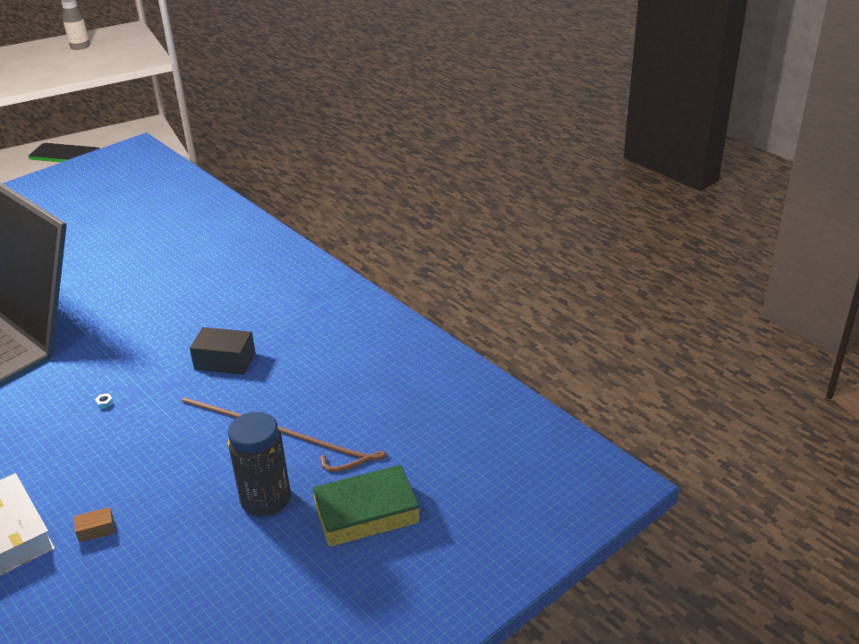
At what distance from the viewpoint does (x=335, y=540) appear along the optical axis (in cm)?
115.5

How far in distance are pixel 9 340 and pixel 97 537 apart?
435 mm

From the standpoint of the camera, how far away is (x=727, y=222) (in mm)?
2877

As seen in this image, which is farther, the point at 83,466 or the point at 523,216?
the point at 523,216

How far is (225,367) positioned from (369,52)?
2.805 meters

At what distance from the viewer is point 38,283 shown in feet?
4.718

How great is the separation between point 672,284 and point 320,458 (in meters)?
1.597

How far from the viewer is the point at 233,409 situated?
135.6 centimetres

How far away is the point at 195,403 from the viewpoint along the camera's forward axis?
53.51 inches

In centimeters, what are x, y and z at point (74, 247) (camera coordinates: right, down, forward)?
(-60.1, -12.7, 169.9)

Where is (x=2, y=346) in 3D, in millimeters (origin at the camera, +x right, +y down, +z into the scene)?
(-624, 36, 1465)

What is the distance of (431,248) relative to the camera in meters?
2.817

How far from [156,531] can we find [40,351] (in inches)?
16.21

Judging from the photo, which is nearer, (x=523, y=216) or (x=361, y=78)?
(x=523, y=216)

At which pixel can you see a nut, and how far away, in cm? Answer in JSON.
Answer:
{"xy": [104, 401], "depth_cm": 137.7}

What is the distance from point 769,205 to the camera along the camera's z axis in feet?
9.660

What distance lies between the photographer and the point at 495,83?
3.697m

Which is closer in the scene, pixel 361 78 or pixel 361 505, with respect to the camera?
pixel 361 505

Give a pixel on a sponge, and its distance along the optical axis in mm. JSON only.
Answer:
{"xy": [366, 504], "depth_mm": 1168}
